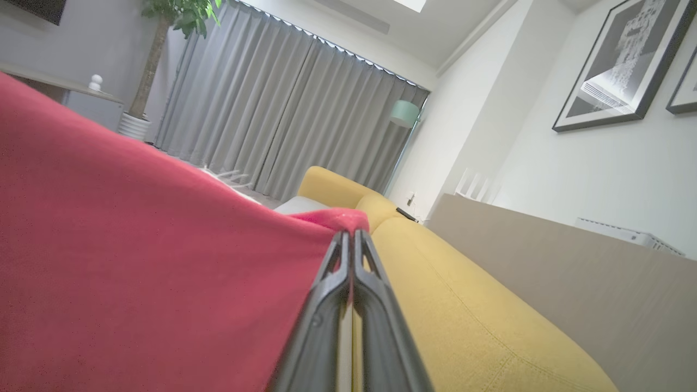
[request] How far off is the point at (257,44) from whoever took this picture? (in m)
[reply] around 3.206 meters
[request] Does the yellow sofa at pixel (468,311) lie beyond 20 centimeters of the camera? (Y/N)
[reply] Y
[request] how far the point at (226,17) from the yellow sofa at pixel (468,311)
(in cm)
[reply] around 407.2 centimeters
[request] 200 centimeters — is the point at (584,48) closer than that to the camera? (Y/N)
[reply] Y
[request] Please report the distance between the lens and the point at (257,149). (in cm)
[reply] around 340.8 centimeters
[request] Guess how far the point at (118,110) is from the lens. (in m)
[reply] around 2.288 meters
